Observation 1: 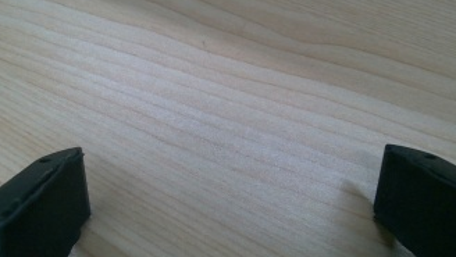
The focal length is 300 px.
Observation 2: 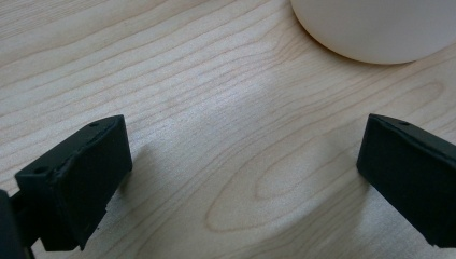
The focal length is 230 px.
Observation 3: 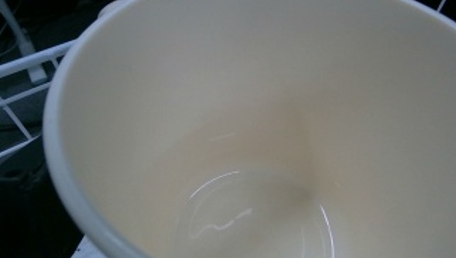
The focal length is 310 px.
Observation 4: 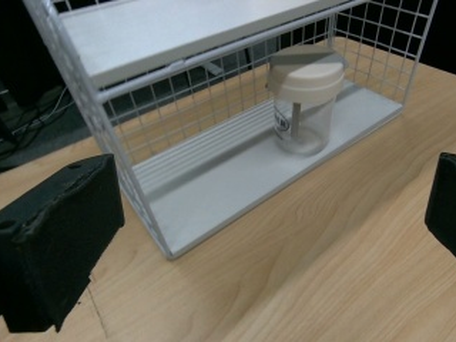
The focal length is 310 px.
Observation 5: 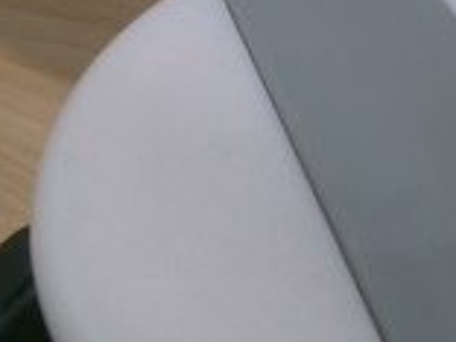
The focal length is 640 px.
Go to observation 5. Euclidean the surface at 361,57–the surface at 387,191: 21 mm
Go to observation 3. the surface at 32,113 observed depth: 1461 mm
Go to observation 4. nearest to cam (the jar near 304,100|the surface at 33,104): the jar near 304,100
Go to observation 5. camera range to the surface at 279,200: 69 mm
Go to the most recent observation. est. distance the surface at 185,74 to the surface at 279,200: 24 mm
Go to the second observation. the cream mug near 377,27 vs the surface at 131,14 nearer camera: the cream mug near 377,27
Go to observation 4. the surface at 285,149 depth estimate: 386 mm
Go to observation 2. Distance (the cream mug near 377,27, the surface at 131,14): 119 mm
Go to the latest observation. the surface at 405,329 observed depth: 57 mm
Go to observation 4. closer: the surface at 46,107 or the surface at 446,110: the surface at 446,110
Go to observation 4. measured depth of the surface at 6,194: 417 mm
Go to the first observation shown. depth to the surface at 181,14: 137 mm
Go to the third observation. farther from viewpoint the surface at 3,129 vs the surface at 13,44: the surface at 13,44
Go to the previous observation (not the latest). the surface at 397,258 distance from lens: 289 mm
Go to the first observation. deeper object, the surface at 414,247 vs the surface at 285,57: the surface at 285,57
